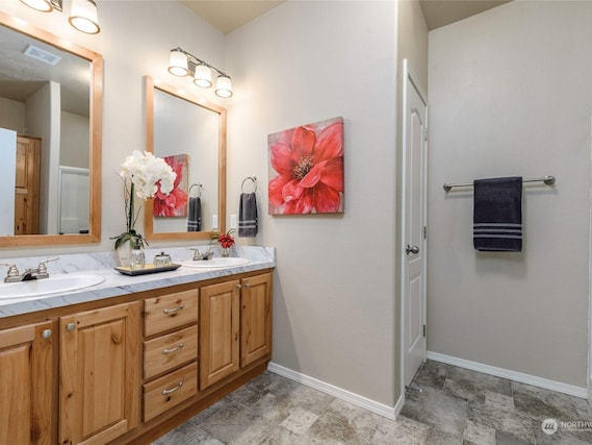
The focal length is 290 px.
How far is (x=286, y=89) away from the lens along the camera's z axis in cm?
219

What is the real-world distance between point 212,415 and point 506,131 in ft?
9.13

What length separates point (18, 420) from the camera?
3.33 feet

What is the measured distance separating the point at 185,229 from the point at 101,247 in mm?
605

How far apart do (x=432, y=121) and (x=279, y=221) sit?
1.55m

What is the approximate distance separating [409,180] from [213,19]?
6.64 ft

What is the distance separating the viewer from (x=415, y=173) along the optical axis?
2141mm

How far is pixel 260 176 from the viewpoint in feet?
7.66

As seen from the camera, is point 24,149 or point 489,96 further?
point 489,96

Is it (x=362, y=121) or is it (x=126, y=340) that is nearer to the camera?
(x=126, y=340)

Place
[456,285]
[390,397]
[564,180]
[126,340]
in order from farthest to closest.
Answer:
1. [456,285]
2. [564,180]
3. [390,397]
4. [126,340]

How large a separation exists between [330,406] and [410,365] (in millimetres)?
640

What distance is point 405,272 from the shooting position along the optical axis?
6.24 feet

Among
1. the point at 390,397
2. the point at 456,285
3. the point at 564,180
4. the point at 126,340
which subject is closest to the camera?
the point at 126,340

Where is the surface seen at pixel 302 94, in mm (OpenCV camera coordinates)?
(41, -916, 2110)

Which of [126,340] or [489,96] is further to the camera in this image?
[489,96]

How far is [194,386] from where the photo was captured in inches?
65.0

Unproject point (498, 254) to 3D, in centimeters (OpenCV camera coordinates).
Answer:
(152, 24, 227)

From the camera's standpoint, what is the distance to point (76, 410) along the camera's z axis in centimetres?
118

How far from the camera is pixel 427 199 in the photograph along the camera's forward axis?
251cm

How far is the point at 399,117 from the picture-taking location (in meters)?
1.80

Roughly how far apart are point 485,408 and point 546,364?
65 centimetres

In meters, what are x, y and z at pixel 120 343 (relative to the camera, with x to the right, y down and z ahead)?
(-0.80, 0.55, 1.32)
